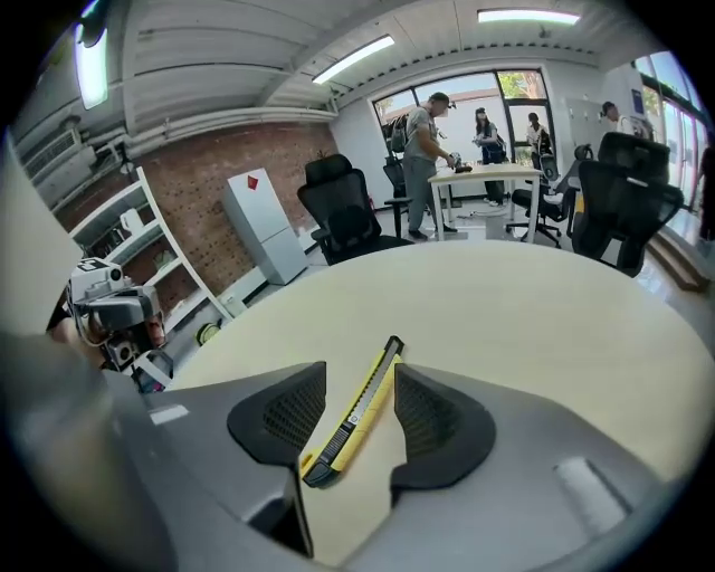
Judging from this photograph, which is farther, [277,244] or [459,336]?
[277,244]

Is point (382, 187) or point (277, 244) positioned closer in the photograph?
point (277, 244)

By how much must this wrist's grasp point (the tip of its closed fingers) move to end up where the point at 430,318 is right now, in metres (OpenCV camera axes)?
(0.102, -0.005, 0.105)

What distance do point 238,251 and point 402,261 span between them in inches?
102.17

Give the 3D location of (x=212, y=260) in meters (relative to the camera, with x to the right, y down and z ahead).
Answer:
(-1.955, -0.298, 1.825)

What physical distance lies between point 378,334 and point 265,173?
2437 mm

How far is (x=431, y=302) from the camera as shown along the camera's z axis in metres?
0.23

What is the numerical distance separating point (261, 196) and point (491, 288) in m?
2.36

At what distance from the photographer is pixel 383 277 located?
322 millimetres

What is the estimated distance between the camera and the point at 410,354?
0.18 metres

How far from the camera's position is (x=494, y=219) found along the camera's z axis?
6.371 ft

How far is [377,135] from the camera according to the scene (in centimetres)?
306.9

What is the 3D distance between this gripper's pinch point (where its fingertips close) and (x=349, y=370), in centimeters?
10.5

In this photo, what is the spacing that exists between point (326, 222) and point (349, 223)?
0.18 meters

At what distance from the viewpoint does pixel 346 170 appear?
1.12 metres

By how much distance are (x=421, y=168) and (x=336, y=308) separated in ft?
6.03

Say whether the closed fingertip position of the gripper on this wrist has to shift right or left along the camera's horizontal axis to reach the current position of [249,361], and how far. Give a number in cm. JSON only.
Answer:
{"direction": "left", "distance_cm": 18.8}

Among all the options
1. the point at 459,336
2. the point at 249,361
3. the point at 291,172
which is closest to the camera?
the point at 459,336

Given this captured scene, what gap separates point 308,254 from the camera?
312.9 centimetres

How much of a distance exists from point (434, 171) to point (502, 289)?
6.214ft

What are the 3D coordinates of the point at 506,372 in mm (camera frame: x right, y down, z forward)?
(150, 91, 126)

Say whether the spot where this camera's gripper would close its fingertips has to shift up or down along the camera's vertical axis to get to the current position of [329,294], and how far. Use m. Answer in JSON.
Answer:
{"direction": "up", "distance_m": 0.030}

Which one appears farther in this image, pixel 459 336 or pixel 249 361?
pixel 249 361

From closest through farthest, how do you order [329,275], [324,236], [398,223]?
[329,275]
[324,236]
[398,223]

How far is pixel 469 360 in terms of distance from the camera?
0.499 feet

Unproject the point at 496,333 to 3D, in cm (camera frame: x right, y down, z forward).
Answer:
(15.9, 5.8, 15.9)

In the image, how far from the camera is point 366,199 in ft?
4.02
